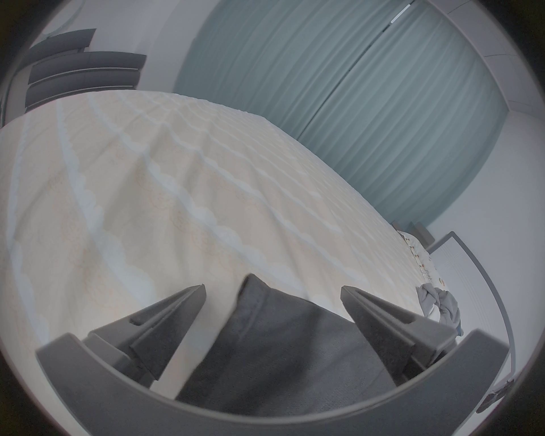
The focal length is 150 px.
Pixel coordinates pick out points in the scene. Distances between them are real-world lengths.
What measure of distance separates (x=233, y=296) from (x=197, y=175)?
133 mm

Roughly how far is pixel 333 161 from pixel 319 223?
46.95 inches

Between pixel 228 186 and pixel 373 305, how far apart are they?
0.175 metres

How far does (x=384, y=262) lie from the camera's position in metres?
0.313

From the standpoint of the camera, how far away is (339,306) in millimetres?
139

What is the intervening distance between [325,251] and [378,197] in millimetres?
1444

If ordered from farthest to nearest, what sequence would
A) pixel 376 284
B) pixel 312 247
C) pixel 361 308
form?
pixel 376 284, pixel 312 247, pixel 361 308

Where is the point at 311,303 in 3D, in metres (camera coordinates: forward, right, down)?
(0.119, 0.036, 0.077)

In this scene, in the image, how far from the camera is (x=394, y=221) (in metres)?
1.312

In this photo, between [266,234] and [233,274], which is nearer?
[233,274]

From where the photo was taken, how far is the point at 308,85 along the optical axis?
0.937 meters

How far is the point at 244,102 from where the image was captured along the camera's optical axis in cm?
114.4

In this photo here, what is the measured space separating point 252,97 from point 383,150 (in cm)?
125.7

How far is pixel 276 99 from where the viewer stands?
3.498 ft

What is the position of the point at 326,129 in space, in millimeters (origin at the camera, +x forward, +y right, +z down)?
(1084, 466, -748)

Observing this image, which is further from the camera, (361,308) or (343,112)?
(343,112)

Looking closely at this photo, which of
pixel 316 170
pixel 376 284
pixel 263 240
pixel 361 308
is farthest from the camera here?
pixel 316 170

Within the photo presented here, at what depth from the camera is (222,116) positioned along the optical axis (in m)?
0.393

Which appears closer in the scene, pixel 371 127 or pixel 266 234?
pixel 266 234

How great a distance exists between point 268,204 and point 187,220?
0.350ft

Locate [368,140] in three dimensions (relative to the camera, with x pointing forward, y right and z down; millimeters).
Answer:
(1024, 819, -660)

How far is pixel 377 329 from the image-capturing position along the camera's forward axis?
0.164ft

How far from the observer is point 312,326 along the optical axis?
0.327 feet
